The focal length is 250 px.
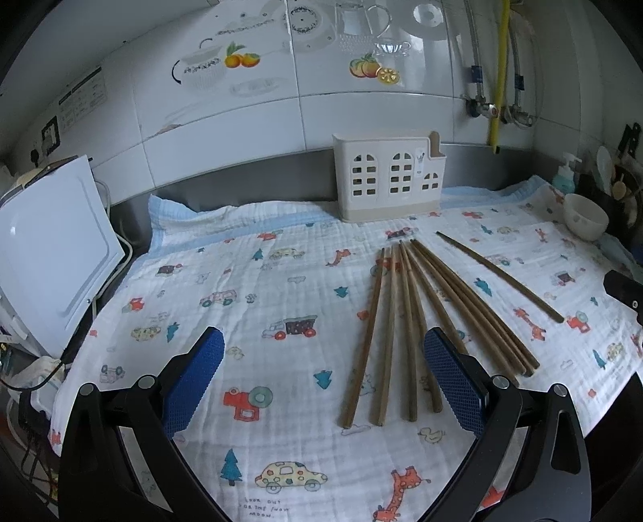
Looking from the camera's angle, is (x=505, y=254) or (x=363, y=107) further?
(x=363, y=107)

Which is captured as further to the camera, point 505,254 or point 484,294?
point 505,254

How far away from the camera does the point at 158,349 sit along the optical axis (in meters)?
0.224

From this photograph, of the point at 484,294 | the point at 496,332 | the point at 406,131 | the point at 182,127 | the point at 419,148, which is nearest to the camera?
the point at 496,332

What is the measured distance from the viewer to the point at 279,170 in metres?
0.433

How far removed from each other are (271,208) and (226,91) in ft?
0.797

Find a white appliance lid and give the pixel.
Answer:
(48, 249)

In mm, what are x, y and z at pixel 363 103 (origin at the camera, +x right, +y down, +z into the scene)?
(75, -295, 398)

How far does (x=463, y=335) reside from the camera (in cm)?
20.8

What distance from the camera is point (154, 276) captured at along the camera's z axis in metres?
0.339

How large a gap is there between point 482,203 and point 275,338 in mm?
477

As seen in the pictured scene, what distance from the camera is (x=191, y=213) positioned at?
0.425 meters

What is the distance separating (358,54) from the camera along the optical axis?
1.112 ft

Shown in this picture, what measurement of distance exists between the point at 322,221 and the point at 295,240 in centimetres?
7.0

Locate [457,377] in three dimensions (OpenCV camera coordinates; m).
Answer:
(0.050, 0.044, 0.074)

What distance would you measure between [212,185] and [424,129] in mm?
444

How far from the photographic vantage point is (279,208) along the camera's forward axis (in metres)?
0.440

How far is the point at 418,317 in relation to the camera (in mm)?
234

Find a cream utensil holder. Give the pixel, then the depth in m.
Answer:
(388, 182), 0.372 m
